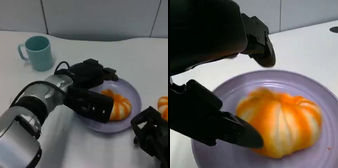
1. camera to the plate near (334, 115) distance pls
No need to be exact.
Roughly 17 cm.
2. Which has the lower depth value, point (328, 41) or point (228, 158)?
Pretty sure it's point (228, 158).
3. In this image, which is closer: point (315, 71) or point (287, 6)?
Point (315, 71) is in front.
